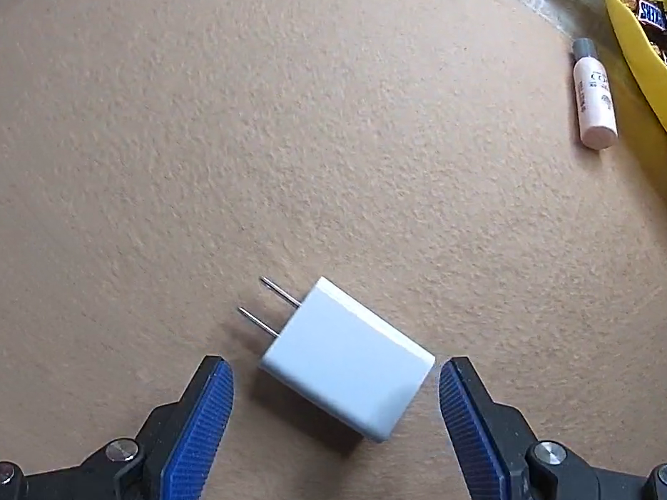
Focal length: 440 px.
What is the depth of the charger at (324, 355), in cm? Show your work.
Real size: about 3.4 cm
Edges: (299, 393), (360, 304)
Apparent size = sqrt((360 - 299)^2 + (393 - 304)^2) = 108 px
Depth = focal length * real size / apparent size = 440 * 3.4 / 108 = 13.9 cm
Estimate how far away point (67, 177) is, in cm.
15.9
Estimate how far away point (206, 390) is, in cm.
9.9
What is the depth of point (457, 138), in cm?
19.0
